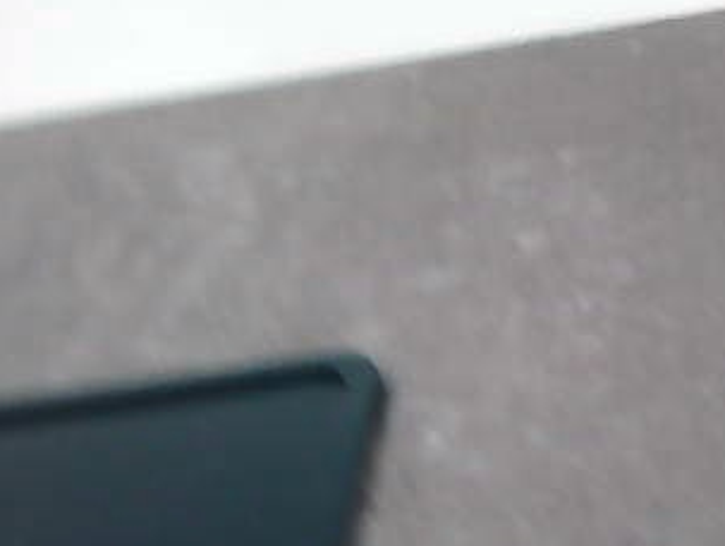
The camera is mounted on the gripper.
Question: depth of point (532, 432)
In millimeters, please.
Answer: About 346 mm

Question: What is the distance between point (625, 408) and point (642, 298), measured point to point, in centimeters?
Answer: About 7.0 cm

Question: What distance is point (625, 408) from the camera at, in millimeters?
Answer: About 345 mm

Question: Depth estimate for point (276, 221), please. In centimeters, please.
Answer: About 54.6 cm

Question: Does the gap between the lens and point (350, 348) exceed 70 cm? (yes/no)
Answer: No

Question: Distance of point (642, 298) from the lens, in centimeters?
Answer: About 40.3 cm

